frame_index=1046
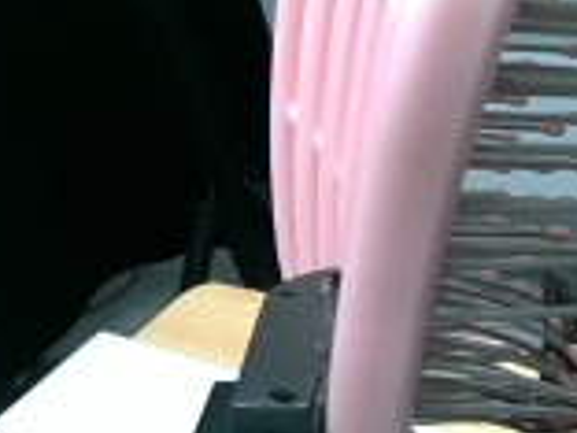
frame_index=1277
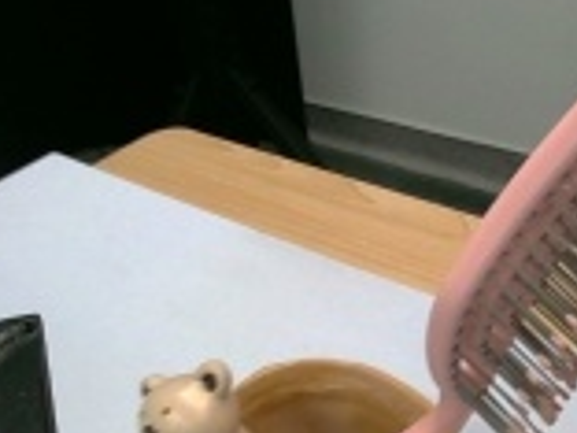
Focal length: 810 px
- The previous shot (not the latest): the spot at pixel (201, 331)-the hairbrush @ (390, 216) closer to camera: the hairbrush @ (390, 216)
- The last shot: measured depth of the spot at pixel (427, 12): 152.7 cm
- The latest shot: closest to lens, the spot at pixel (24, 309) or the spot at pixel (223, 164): the spot at pixel (24, 309)
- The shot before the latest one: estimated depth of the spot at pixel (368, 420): 6.7 cm
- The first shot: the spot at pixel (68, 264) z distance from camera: 159.3 cm
